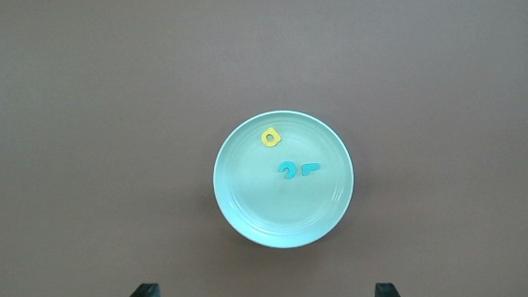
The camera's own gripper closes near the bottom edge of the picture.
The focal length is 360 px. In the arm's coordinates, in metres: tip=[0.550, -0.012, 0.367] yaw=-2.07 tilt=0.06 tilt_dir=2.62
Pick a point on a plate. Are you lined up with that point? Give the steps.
Plate: at (283, 169)
Going straight down, the gripper lands at: (285, 160)
Error right in the image ~ -0.002 m
Error up in the image ~ -0.013 m
Image right, in the arm's axes = (cos(yaw), sin(yaw)) = (cos(-2.07), sin(-2.07)) = (-0.479, -0.878)
Image up, in the arm's axes = (-sin(yaw), cos(yaw)) = (0.878, -0.479)
Move = error right * image right + error up * image up = -0.002 * (-0.479, -0.878) + (-0.013) * (0.878, -0.479) = (-0.010, 0.008) m
New position = tip + move = (0.550, -0.012) + (-0.010, 0.008) = (0.540, -0.004) m
Distance to move = sqrt((-0.010)**2 + 0.008**2) = 0.013 m
Lined up (within 0.02 m)? 0.013 < 0.02, so yes
